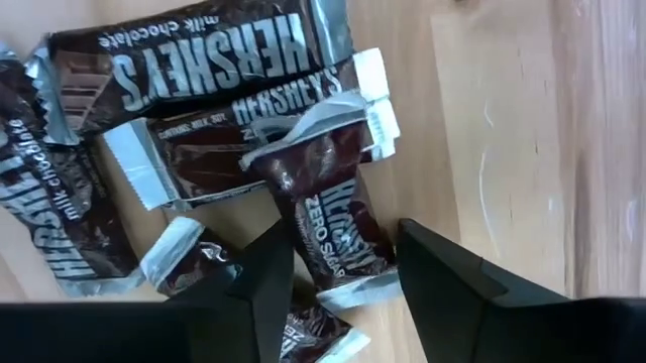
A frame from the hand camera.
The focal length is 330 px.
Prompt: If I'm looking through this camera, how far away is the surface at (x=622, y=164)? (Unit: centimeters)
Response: Roughly 9.9 centimeters

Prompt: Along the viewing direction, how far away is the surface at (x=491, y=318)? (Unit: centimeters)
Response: Roughly 6.0 centimeters

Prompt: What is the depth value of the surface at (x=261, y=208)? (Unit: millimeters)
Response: Roughly 104 millimeters

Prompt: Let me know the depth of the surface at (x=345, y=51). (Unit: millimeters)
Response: Roughly 85 millimeters

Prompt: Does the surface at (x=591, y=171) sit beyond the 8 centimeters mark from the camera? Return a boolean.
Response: True

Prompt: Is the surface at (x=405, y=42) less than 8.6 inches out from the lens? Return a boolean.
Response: True

